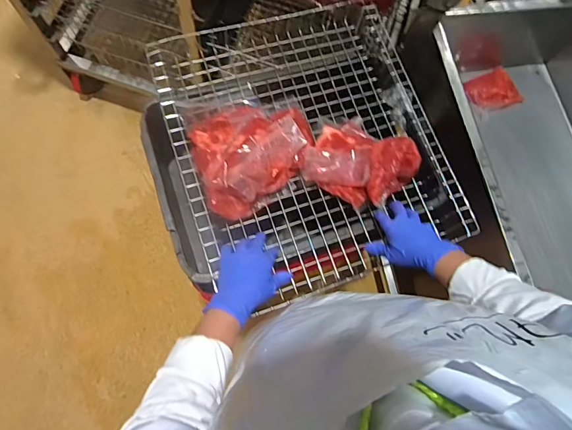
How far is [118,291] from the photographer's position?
133.8 centimetres

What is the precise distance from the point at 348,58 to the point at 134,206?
0.972m

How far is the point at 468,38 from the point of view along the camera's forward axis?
102.8 cm

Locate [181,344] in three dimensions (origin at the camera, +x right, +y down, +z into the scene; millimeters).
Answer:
(-122, 151, 457)

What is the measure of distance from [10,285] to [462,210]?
1.436 meters

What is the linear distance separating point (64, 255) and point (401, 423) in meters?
1.460

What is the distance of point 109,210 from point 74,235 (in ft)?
0.488

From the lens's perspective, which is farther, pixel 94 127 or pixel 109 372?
pixel 94 127

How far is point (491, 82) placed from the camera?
41.86 inches

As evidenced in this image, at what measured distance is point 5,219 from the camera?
4.587 ft

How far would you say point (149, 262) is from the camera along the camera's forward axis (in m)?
1.372

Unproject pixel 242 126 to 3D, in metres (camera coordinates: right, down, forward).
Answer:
(-0.076, -0.153, 0.675)

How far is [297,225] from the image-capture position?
0.686 metres

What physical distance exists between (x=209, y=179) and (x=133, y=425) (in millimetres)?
368

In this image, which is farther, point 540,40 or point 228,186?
point 540,40

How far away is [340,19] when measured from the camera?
79.4 cm

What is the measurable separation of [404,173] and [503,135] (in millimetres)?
560

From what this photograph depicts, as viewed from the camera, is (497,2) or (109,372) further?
(109,372)

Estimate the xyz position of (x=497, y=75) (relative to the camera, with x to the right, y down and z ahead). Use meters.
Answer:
(0.578, -0.381, 1.069)

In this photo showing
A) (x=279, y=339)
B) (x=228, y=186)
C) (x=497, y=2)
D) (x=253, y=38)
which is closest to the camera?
(x=279, y=339)

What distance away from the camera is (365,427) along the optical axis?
19.2 cm

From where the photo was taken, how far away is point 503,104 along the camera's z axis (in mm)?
1068

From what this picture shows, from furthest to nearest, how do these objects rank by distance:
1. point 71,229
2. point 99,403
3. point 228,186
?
point 71,229 > point 99,403 > point 228,186
